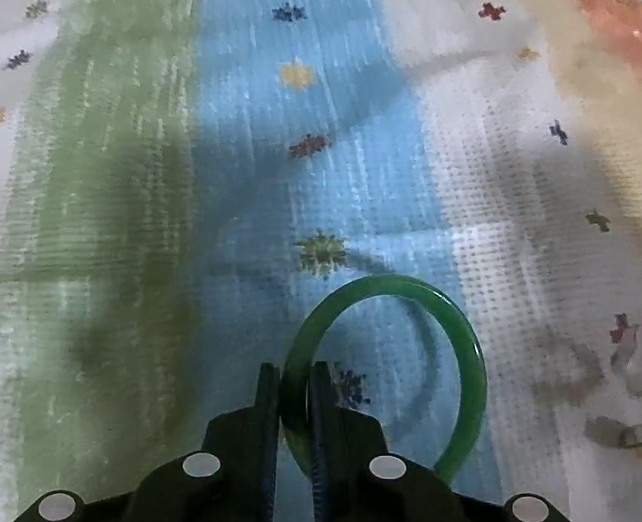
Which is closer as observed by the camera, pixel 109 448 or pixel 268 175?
pixel 109 448

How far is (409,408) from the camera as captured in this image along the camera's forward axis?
0.177m

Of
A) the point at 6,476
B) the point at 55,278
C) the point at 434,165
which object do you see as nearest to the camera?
the point at 6,476

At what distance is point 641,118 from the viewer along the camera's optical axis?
0.822ft

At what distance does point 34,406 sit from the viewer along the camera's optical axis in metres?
0.164

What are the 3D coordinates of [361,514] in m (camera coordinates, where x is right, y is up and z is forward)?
(0.007, -0.040, 0.065)

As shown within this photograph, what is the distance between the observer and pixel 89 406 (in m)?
0.168

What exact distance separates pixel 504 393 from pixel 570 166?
0.429 ft

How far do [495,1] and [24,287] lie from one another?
0.355m

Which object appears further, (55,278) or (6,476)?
(55,278)

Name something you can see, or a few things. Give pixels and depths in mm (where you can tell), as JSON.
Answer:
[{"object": "striped cloth", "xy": [134, 108], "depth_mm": 232}, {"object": "green bangle", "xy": [467, 362]}]

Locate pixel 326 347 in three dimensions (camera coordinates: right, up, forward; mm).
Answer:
(2, -35, 186)

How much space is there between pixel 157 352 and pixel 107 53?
195mm

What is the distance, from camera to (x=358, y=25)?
267 mm

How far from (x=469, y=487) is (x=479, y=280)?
89mm

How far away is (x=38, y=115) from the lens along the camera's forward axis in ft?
0.749

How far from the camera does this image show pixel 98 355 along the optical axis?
0.178m

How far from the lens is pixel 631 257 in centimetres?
20.5
